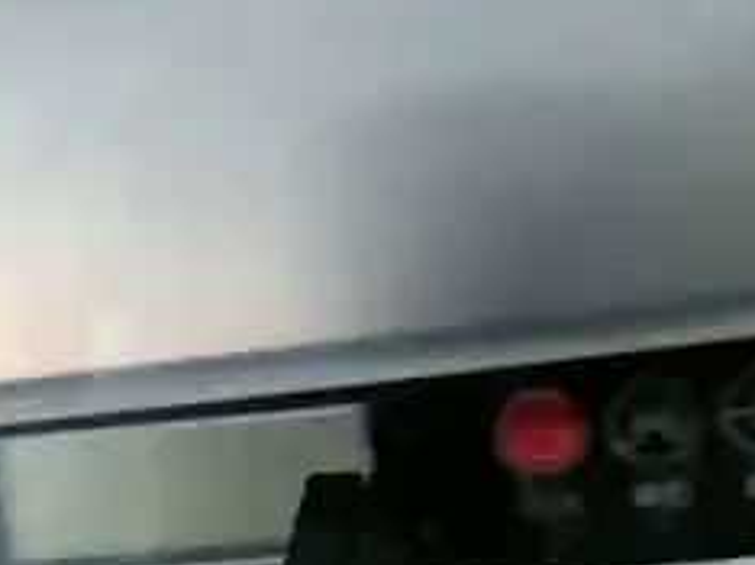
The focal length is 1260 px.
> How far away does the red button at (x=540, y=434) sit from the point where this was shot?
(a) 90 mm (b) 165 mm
(b)
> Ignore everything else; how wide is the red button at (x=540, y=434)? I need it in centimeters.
1.3 cm
